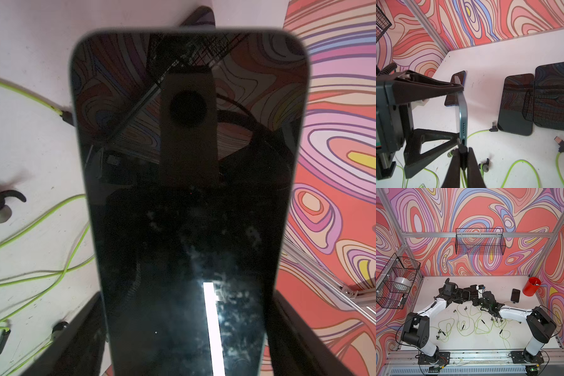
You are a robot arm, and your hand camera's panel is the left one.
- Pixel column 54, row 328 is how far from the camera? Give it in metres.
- I'd say 0.287 m.
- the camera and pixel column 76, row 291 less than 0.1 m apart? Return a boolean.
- False
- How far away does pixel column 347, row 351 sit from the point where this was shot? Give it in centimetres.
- Approximately 64.8 cm.
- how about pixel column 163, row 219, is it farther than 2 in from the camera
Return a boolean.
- True
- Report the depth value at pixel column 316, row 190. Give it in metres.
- Looks like 0.542 m.
